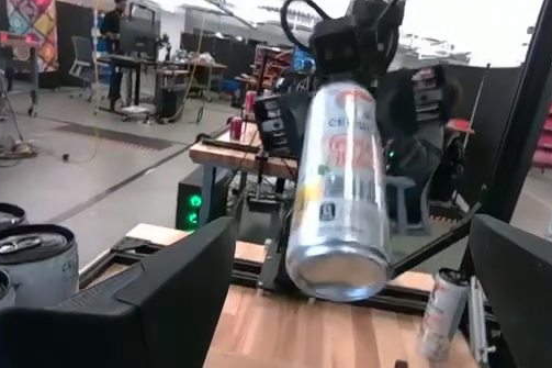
Identify whether the labelled can at (32, 251) is left or right of the gripper in the image. left
In this wrist-cam shot, should you move up or down to point straight at the labelled can at (32, 251)? down
The labelled can at (32, 251): still ahead of the fingertips after they advance 0.2 m in the direction they face? no
